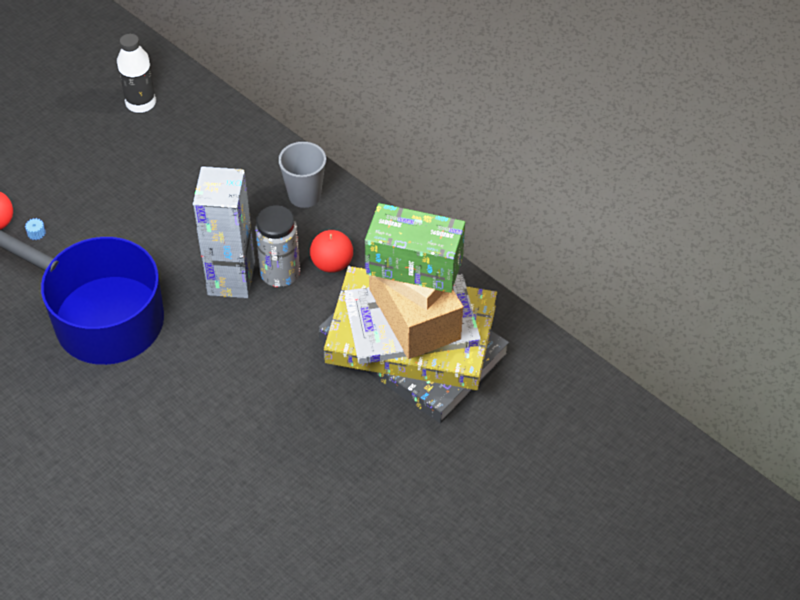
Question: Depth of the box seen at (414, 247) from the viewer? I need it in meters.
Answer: 1.99

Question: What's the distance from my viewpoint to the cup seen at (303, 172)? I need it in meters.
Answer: 2.39

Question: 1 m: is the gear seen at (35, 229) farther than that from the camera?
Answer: yep

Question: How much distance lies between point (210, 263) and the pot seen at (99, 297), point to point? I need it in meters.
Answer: 0.19

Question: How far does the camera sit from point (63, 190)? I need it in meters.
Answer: 2.40

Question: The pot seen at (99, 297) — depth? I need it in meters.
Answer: 2.27

